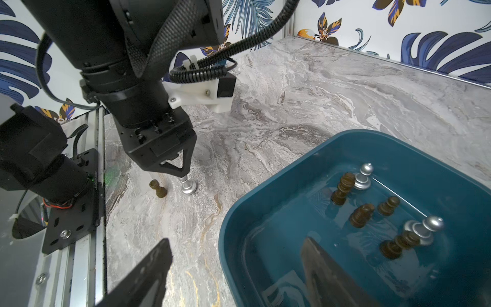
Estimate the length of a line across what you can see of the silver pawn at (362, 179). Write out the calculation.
True size ≈ 3.6 cm
Edges: (361, 189), (366, 163)
Size in pixels = √((366 − 361)² + (189 − 163)²) = 26 px
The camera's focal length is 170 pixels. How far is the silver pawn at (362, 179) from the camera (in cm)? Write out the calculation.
Distance = focal length × true size / size in pixels = 170 × 3.6 / 26 = 23.5 cm
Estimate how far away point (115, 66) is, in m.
0.127
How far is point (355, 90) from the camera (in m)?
0.395
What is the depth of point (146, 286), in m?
0.071
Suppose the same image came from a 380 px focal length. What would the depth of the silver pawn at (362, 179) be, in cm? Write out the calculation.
Distance = focal length × true size / size in pixels = 380 × 3.6 / 26 = 52.6 cm
